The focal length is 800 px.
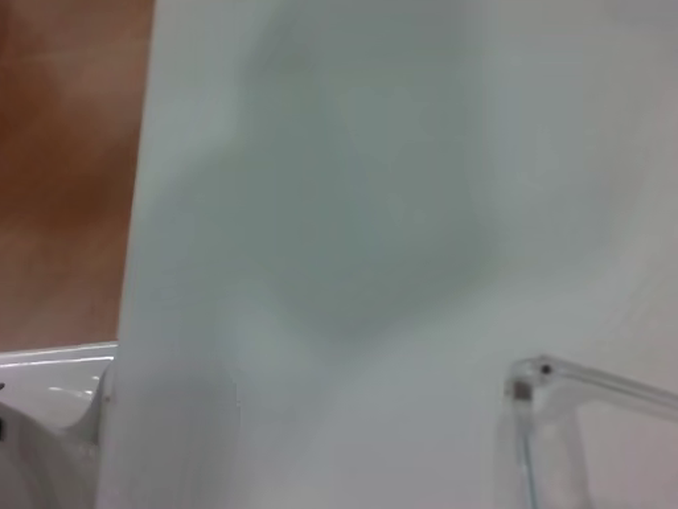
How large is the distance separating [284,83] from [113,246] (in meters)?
0.81

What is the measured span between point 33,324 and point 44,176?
0.21 metres

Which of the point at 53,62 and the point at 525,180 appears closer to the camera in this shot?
the point at 525,180

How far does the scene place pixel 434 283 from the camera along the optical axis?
10.01 inches

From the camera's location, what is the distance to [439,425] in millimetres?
237

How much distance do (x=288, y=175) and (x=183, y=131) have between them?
41 millimetres

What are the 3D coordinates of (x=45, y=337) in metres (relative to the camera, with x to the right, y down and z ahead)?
(-0.371, 0.105, 1.025)

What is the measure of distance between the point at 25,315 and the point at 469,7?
89.8 cm

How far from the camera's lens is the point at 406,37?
291 mm

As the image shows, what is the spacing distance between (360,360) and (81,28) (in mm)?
1087

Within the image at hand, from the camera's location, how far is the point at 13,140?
1.14 m

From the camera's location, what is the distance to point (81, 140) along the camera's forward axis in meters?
1.12

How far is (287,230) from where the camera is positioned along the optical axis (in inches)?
10.55

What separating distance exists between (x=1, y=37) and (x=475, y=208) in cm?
114.6

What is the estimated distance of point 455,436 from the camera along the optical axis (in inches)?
9.27

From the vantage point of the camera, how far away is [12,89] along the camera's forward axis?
1175mm

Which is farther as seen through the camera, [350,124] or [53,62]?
[53,62]

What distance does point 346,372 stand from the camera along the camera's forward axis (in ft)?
0.81

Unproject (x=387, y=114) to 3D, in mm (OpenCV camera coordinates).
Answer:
(17, -49, 280)

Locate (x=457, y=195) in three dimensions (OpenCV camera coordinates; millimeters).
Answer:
(40, -20, 265)

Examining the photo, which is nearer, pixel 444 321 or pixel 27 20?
pixel 444 321
